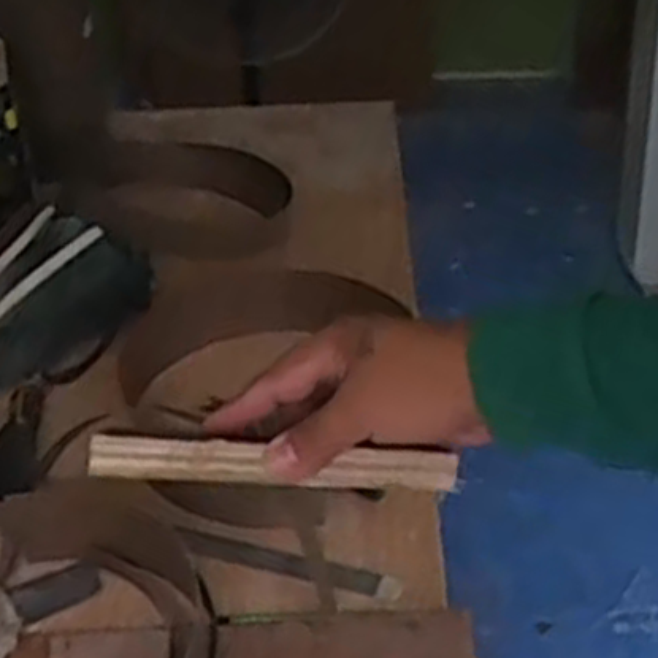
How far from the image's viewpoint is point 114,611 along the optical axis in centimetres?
104.9

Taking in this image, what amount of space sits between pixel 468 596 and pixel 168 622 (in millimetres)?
819

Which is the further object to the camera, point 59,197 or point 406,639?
point 59,197

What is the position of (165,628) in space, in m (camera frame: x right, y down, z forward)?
(-0.139, 0.256, 1.021)

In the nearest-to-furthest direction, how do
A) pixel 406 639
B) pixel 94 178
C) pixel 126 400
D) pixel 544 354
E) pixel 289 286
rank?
pixel 544 354 → pixel 406 639 → pixel 126 400 → pixel 289 286 → pixel 94 178

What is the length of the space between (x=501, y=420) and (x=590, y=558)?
134.0cm

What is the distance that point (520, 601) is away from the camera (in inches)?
69.34

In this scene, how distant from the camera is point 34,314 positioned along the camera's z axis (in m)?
1.32

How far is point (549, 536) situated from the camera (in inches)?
70.22

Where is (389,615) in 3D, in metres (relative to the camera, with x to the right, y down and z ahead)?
(0.053, 0.249, 1.021)

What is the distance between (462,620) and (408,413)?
517mm

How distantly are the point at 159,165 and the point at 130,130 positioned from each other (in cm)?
25.4

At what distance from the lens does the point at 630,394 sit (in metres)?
0.48

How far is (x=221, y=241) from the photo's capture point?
5.330 ft

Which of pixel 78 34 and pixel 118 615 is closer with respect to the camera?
pixel 118 615

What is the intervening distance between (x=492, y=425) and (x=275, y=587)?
1.874 feet

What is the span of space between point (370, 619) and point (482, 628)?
0.77 metres

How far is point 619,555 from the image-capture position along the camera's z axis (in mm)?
1786

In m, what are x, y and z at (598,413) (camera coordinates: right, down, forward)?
(0.113, 0.035, 0.485)

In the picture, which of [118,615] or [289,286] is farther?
[289,286]

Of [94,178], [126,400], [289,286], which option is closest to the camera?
[126,400]

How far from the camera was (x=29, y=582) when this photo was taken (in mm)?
1076

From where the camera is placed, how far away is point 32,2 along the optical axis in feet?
5.46
